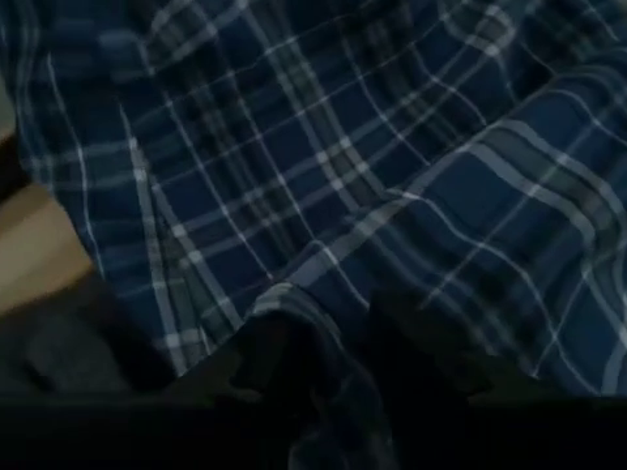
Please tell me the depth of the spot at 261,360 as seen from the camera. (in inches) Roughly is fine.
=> 3 in
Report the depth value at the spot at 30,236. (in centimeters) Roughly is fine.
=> 24 cm
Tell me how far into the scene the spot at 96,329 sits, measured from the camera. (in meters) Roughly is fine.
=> 0.19 m
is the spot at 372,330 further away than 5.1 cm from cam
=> Yes
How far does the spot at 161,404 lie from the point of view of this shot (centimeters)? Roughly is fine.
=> 3 cm
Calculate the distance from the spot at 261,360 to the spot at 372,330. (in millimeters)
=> 40 mm
